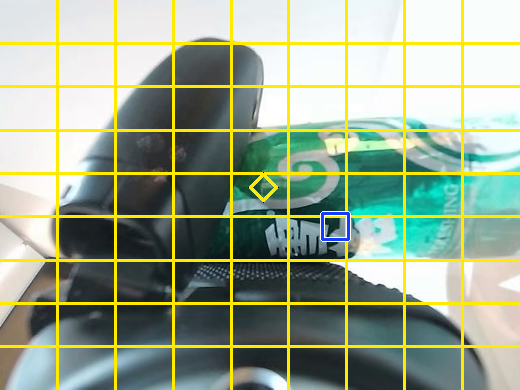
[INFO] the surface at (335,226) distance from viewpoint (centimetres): 8.2
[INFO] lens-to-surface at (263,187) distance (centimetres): 8.0
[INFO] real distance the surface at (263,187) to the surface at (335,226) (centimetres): 2.7
